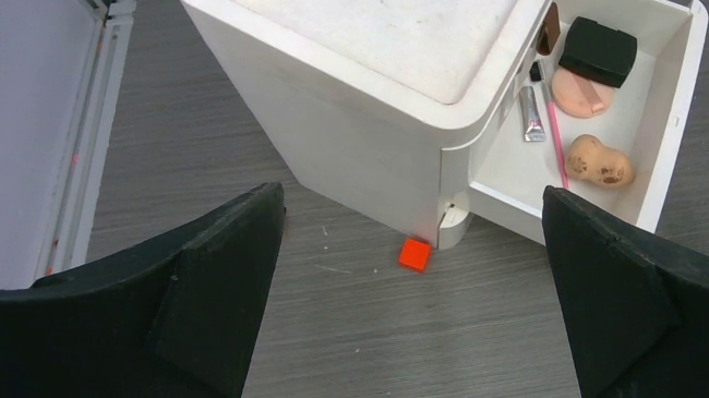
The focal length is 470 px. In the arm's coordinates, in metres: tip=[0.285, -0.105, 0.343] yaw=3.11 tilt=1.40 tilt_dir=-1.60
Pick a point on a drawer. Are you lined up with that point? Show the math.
Drawer: pixel (643, 122)
Where the gripper would land if lowered vertically: (418, 336)
Offset right in the picture ≈ 0.205 m
Offset up in the picture ≈ 0.168 m
Picture right, in the arm's axes = (cos(yaw), sin(yaw)) = (cos(3.11), sin(3.11)) = (-1.000, 0.032)
Picture up, in the arm's axes = (-sin(yaw), cos(yaw)) = (-0.032, -1.000)
Move = offset right × picture right + offset up × picture up = 0.205 × (-1.000, 0.032) + 0.168 × (-0.032, -1.000) = (-0.210, -0.161) m
Target = tip + move = (0.285, -0.105) + (-0.210, -0.161) = (0.075, -0.266) m
Length of the move = √((-0.210)² + (-0.161)²) = 0.265 m
Lined up (within 0.02 m)? 0.265 ≥ 0.02, so no
